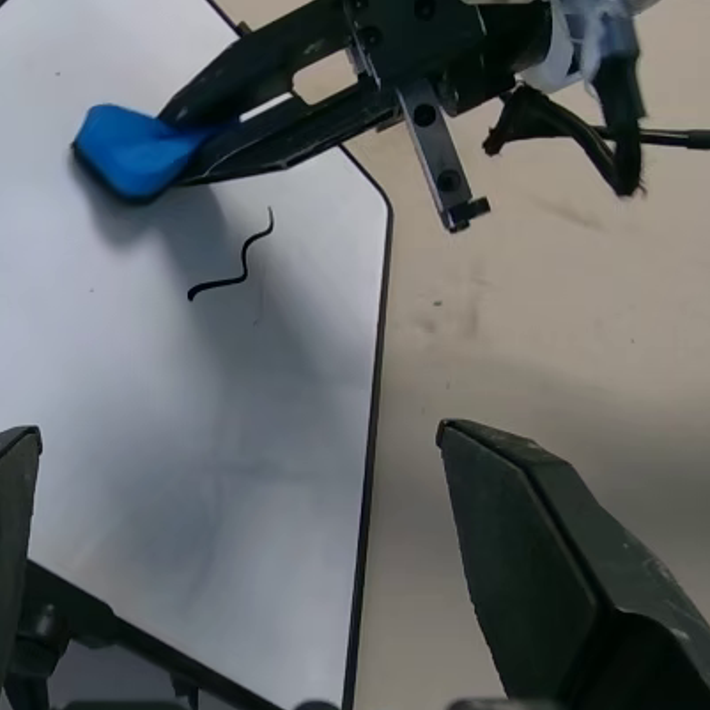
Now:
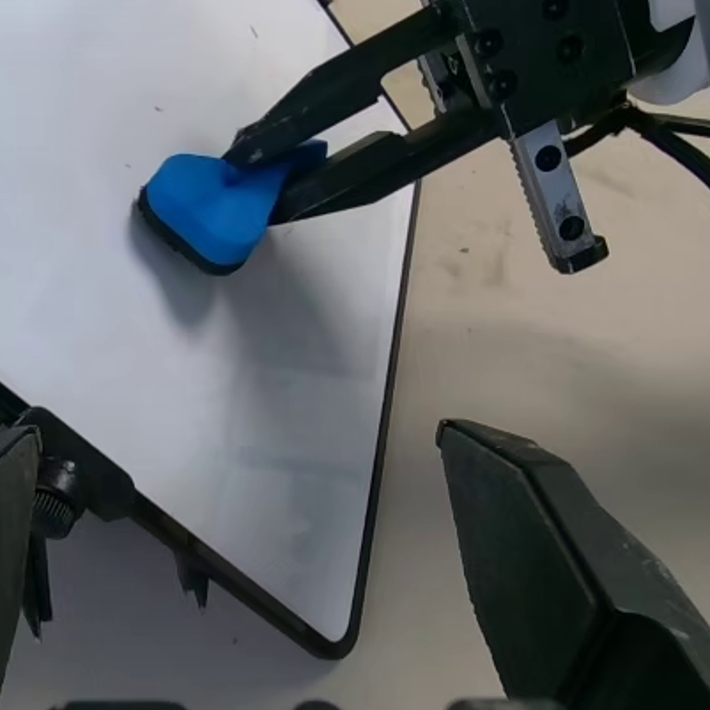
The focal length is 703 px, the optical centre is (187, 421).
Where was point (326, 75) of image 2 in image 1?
moved
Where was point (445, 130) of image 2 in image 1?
moved
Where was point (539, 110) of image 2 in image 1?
moved
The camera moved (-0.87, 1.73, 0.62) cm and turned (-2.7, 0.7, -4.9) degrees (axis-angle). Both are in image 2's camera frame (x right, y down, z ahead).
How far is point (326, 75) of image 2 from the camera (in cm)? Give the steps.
Same point in image 1: it moved, so can't triangulate
Depth by eye ~ 17.7 cm
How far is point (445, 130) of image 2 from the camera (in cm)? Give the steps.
Same point in image 1: it moved, so can't triangulate
Depth by eye ~ 19.0 cm
